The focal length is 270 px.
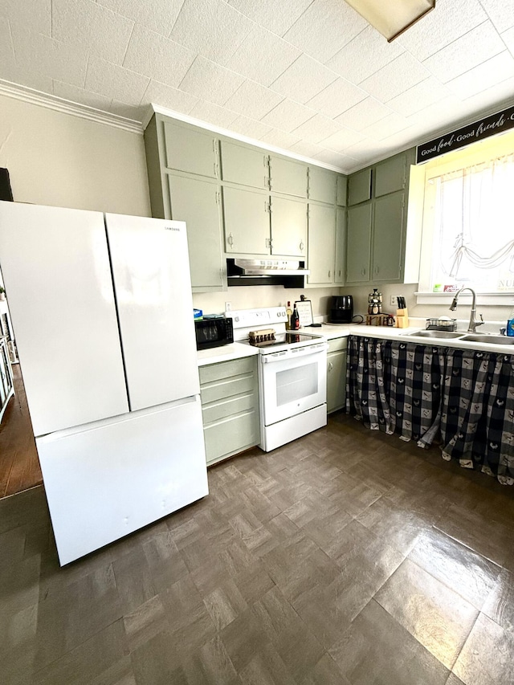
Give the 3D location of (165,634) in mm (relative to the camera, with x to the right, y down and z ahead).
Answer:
(-364, 1164, 1095)

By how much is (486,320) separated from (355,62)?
2.19 metres

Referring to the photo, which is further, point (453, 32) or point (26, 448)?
point (26, 448)

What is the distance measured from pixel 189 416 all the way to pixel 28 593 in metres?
1.04

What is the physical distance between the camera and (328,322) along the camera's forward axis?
11.1 ft

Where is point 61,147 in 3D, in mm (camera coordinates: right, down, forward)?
(-1344, -1341, 1884)

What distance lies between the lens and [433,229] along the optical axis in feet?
8.92

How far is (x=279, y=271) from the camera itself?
2.46m

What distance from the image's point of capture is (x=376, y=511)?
164cm

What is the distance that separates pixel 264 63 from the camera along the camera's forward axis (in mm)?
1553

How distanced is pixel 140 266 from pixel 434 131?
8.91 feet

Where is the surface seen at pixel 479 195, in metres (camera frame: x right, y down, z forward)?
(1.96, -1.29, 2.41)

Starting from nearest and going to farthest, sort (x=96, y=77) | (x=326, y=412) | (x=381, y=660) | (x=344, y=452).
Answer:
(x=381, y=660) < (x=96, y=77) < (x=344, y=452) < (x=326, y=412)

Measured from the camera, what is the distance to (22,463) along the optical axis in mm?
2291

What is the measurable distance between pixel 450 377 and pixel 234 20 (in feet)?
8.10

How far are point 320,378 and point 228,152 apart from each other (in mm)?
2077

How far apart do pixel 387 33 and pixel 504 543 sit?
2.57 meters

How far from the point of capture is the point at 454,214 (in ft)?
8.47

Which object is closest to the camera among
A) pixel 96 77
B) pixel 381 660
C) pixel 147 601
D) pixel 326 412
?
pixel 381 660

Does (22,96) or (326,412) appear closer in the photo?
(22,96)

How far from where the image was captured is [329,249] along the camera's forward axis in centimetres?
305

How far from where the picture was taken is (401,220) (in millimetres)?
2662

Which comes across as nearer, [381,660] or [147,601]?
[381,660]
